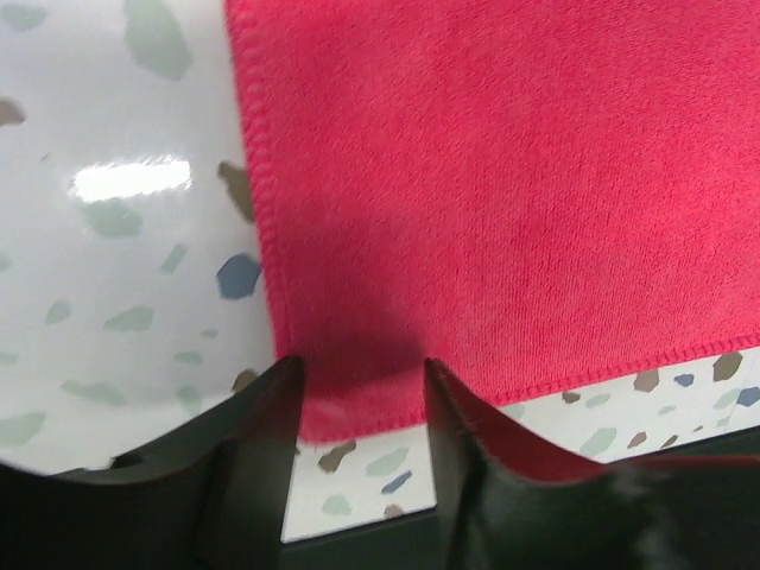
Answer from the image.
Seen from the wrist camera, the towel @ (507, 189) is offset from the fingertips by 1.7in to the right.
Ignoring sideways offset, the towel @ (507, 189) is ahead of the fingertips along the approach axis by 1.2in.
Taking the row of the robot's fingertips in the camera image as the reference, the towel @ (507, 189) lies above it.
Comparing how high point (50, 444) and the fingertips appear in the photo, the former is lower.
